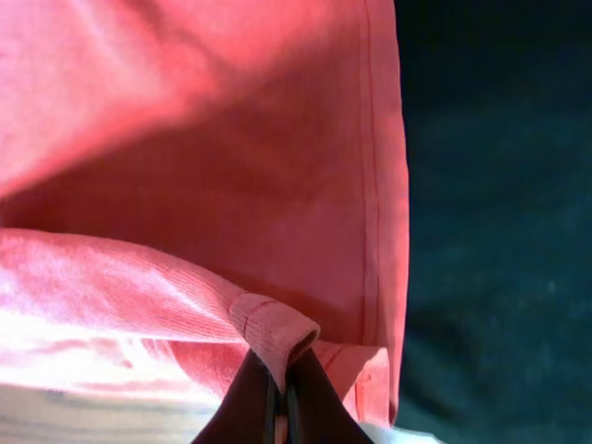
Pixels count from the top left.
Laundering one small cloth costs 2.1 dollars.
Input: Find the distance between the spot @ x=528, y=211 and the camera. (Unit: metres)
Output: 0.164 m
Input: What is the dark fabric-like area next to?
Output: The red cloth
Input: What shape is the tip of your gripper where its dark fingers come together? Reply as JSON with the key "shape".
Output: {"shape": "pointed"}
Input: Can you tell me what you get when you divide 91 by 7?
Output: Dividing 91 by 7 gives 13.
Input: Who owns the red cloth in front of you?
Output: I can't tell from the photo who owns the red cloth.
Input: How far is pixel x=292, y=168 away from the spot @ x=528, y=211? (Unit: metres)
Output: 0.097 m
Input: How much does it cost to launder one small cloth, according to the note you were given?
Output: It costs 2.1 dollars to launder one small cloth.
